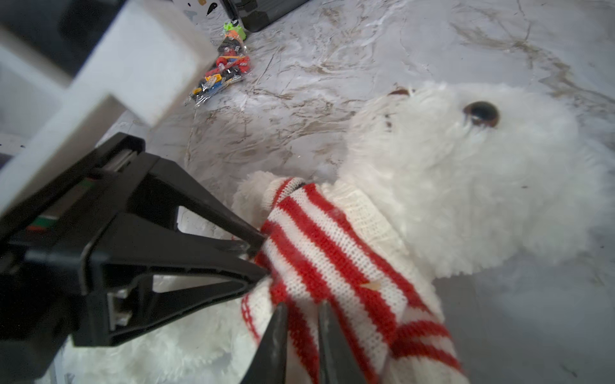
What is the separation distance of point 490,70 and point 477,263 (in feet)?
0.748

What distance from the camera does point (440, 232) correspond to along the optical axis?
4.19 inches

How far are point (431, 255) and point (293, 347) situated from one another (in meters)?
0.077

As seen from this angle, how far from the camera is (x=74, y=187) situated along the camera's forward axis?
0.090 meters

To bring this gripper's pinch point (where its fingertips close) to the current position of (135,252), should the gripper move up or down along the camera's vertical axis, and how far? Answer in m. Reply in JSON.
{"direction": "up", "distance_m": 0.028}

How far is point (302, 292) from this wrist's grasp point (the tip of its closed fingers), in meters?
0.009

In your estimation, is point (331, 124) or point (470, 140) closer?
point (470, 140)

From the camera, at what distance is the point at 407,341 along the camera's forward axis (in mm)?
87

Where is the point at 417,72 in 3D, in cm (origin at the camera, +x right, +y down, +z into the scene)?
(13.9, -13.3, 26.2)

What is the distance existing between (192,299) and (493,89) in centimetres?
19.7

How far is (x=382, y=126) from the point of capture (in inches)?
4.68

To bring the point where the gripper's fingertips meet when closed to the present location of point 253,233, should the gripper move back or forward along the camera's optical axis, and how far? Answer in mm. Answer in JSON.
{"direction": "forward", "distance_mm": 42}

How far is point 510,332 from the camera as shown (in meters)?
0.139

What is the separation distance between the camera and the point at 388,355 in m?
0.085

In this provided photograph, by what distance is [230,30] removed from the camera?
40.0 cm

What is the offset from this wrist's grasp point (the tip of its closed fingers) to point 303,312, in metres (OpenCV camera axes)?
(0.002, 0.002, 0.003)

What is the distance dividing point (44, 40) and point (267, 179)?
128 mm

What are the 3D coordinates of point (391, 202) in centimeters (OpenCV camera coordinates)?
(4.6, 0.6, 11.1)

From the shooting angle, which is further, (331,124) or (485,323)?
(331,124)

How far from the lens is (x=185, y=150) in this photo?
1.074 feet

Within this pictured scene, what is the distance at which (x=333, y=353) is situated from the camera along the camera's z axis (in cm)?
6.6

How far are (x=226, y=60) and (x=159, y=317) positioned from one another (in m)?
0.376

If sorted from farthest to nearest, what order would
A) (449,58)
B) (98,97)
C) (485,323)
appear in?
(449,58), (485,323), (98,97)

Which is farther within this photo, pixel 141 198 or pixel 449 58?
pixel 449 58

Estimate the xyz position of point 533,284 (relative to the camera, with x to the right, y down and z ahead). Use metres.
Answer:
(0.157, 0.060, 0.147)

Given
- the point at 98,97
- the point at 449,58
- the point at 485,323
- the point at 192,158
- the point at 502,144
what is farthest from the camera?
the point at 192,158

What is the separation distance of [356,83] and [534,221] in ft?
0.771
